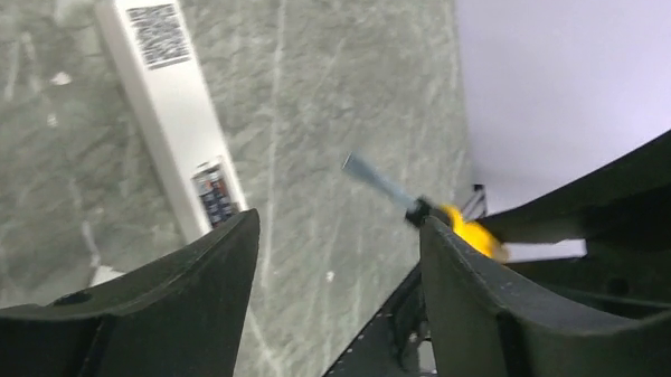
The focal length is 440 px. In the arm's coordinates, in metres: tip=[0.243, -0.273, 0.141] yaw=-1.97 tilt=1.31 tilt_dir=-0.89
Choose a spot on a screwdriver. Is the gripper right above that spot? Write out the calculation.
Screwdriver: pixel (418, 207)
Spot straight below the gripper: (119, 222)
Gap right in the picture: about 0.029 m
Gap up in the picture: about 0.007 m
Picture right, in the arm's axes = (cos(yaw), sin(yaw)) = (cos(-1.97), sin(-1.97)) = (-0.389, -0.921)
Picture up, in the arm's axes = (-sin(yaw), cos(yaw)) = (0.921, -0.389)
Move = gap right * picture right + gap up * picture up = 0.029 * (-0.389, -0.921) + 0.007 * (0.921, -0.389) = (-0.005, -0.029) m
New position = tip + move = (0.243, -0.273) + (-0.005, -0.029) = (0.238, -0.302) m
Distance to move = sqrt((-0.005)^2 + (-0.029)^2) = 0.029 m
Lined up (within 0.02 m)? 0.029 >= 0.02, so no
